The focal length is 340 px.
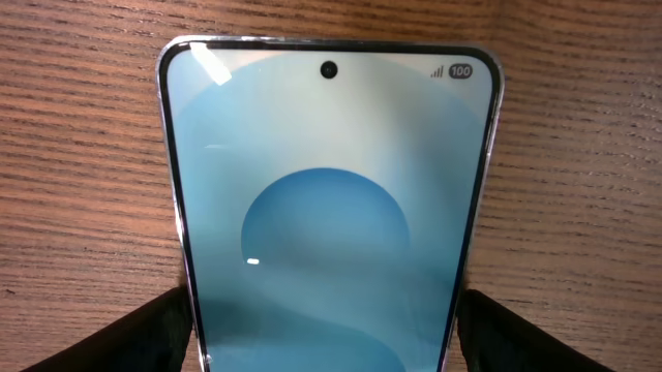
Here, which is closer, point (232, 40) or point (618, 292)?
point (232, 40)

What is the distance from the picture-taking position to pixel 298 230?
8.1 centimetres

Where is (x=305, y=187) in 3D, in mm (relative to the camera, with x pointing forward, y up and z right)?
(78, 0, -6)

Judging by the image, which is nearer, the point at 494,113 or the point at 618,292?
the point at 494,113

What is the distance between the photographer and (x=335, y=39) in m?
0.071

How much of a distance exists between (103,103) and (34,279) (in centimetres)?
5.8

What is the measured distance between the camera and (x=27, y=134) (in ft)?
0.261

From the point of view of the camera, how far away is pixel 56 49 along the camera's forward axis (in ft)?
0.239

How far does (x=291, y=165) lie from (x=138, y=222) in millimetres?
46

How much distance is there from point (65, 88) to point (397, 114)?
0.075 m

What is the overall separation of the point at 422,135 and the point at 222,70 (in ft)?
0.147

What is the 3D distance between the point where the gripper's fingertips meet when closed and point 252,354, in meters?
0.026

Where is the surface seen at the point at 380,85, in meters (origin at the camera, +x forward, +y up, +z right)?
(0.070, 0.021, 0.010)

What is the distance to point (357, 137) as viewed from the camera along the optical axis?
0.242 ft

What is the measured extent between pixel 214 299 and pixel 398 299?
0.049 m

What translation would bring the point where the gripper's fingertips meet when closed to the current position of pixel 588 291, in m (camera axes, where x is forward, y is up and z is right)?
(0.001, 0.003, 0.075)

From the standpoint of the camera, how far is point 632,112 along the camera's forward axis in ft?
0.255

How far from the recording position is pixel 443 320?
0.308ft

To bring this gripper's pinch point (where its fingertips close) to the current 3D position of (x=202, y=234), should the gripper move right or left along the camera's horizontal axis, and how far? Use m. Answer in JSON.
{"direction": "left", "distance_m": 0.031}

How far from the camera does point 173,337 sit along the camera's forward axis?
85mm

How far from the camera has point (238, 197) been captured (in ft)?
0.258

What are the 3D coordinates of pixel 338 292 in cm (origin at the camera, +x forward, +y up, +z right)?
(8.8, -2.8, 0.2)
